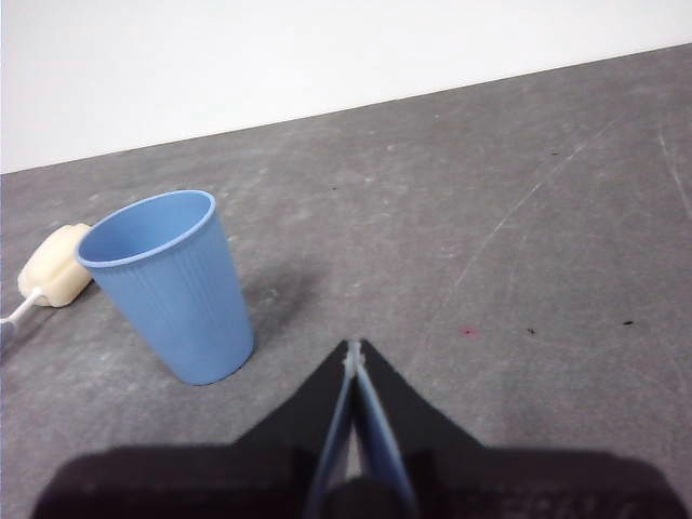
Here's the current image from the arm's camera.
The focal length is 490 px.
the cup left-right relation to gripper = left
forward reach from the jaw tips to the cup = 12.6 cm
